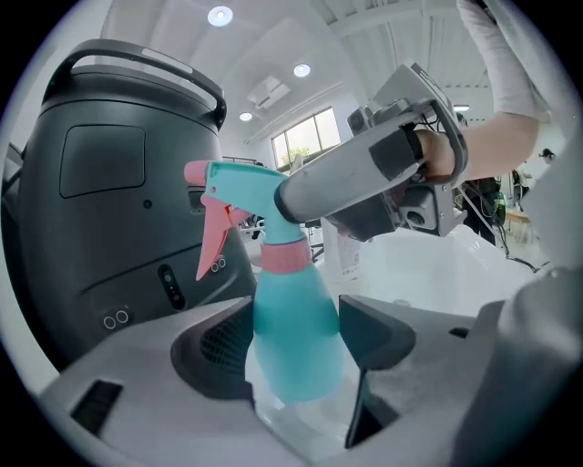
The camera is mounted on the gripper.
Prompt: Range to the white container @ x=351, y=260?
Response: 0.25 m.

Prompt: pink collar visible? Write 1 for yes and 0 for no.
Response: 1

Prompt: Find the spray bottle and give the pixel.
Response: x=296, y=329

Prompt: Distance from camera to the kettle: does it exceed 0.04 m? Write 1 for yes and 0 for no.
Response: I can't see the kettle here.

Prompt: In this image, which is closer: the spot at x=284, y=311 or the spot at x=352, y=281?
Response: The spot at x=284, y=311.

